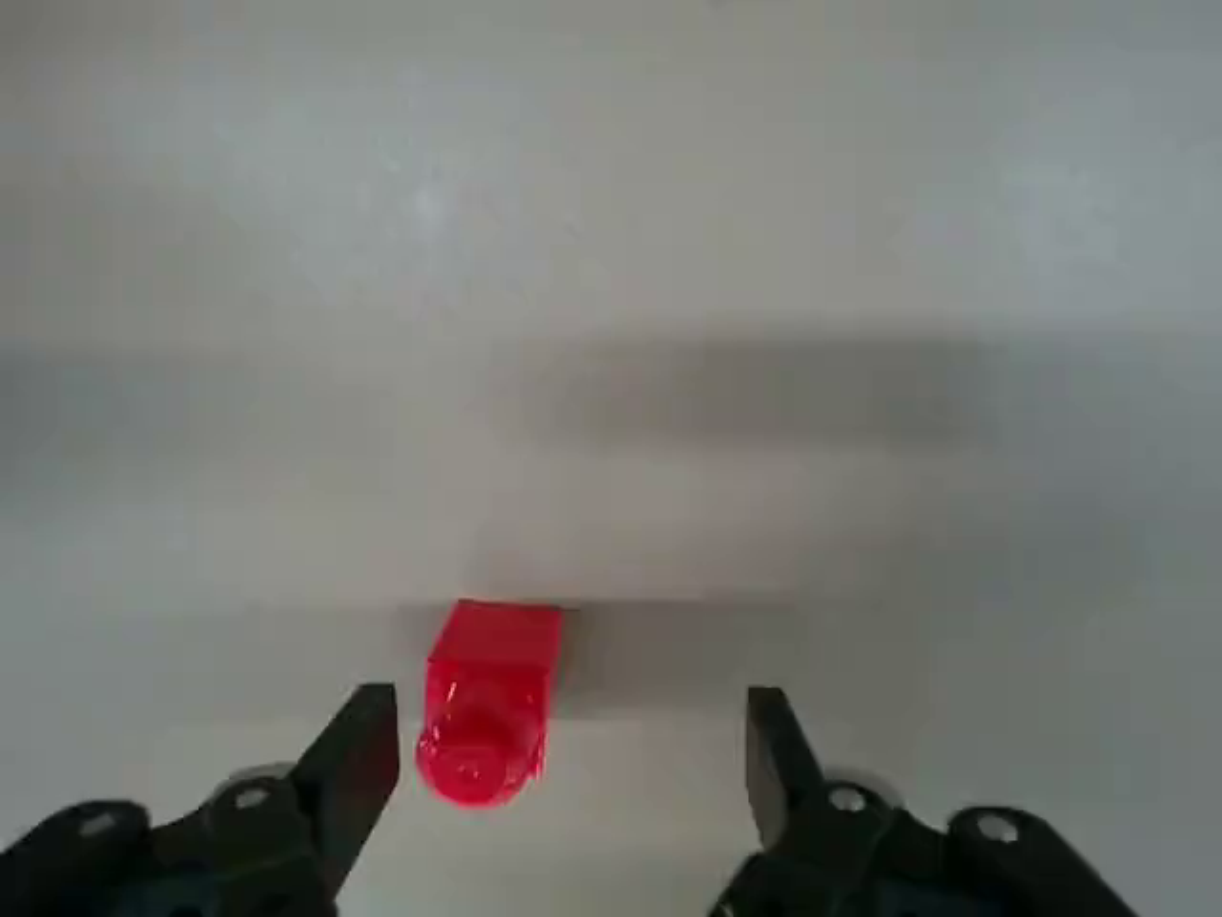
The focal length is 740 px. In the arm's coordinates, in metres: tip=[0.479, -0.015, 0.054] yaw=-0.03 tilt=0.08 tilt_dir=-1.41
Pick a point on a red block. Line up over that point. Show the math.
Red block: at (489, 726)
Going straight down, the gripper lands at: (586, 603)
Error right in the picture ≈ -0.020 m
Error up in the picture ≈ -0.011 m
Picture right, in the arm's axes = (cos(yaw), sin(yaw)) = (cos(-0.03), sin(-0.03)) = (1.000, -0.030)
Picture up, in the arm's axes = (-sin(yaw), cos(yaw)) = (0.030, 1.000)
Move = error right × picture right + error up × picture up = -0.020 × (1.000, -0.030) + (-0.011) × (0.030, 1.000) = (-0.020, -0.010) m
New position = tip + move = (0.479, -0.015) + (-0.020, -0.010) = (0.459, -0.025) m
Length of the move = √((-0.020)² + (-0.010)²) = 0.022 m
Lined up before the move (within 0.02 m)? 0.022 ≥ 0.02, so no
